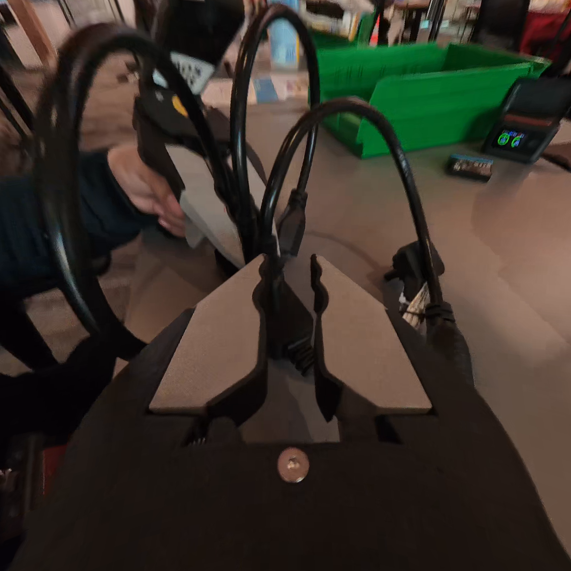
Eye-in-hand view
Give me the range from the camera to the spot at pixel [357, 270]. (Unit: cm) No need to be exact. roughly 26 centimetres
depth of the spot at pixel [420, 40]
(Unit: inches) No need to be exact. roughly 149 inches
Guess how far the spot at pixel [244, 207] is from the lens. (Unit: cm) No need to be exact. roughly 17 centimetres
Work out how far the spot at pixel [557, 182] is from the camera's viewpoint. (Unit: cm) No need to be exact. roughly 35 centimetres
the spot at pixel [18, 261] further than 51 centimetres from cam no
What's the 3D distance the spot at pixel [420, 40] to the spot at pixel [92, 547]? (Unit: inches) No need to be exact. roughly 220 inches
